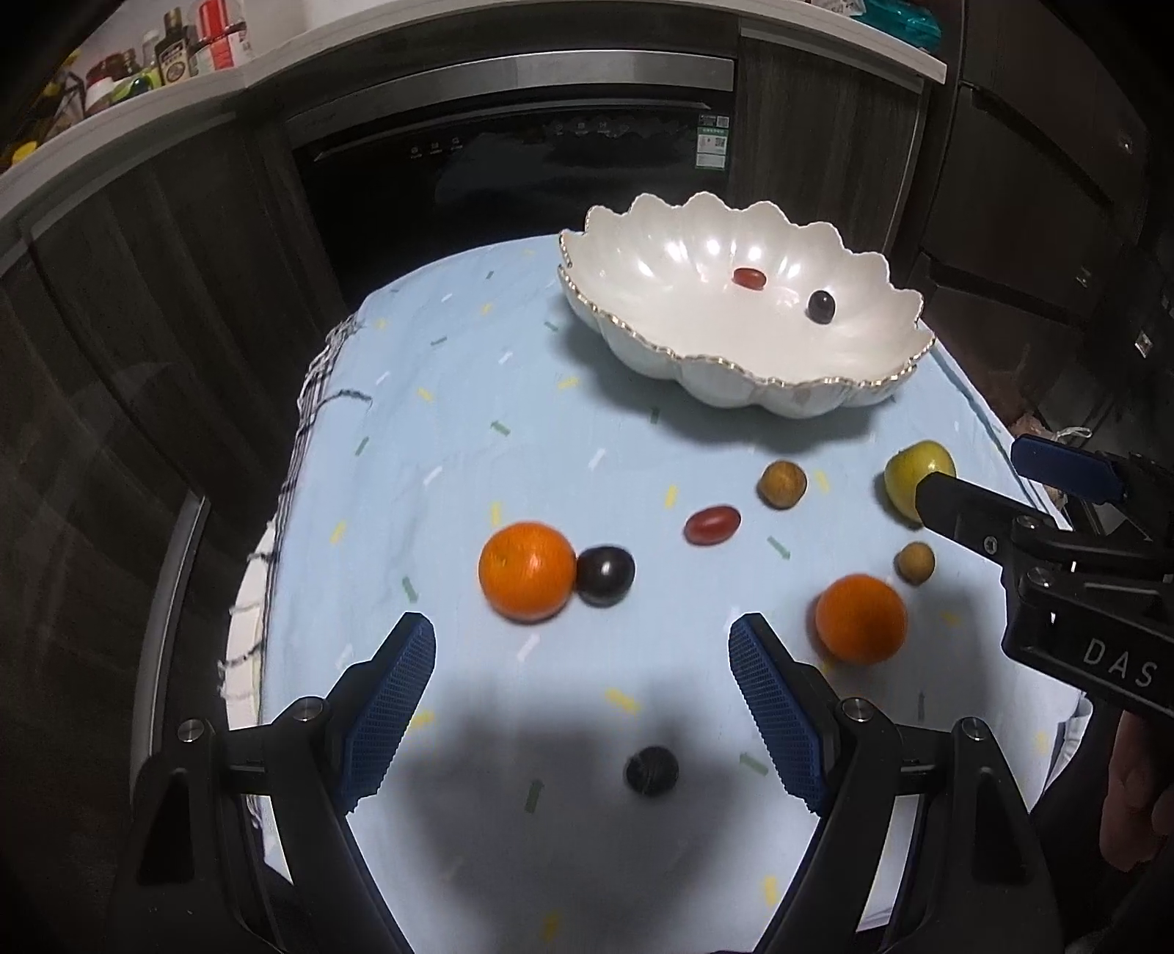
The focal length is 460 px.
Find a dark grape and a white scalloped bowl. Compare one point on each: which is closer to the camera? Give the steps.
Dark grape: pixel (604, 577), depth ≈ 19.9 cm
White scalloped bowl: pixel (660, 309), depth ≈ 33.9 cm
Compare the depths: 19.9 < 33.9
Closer to the camera: dark grape
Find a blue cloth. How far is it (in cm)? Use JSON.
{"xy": [478, 439], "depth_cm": 27.3}
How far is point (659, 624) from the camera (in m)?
0.204
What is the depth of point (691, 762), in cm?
16.5
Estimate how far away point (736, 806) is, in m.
0.151
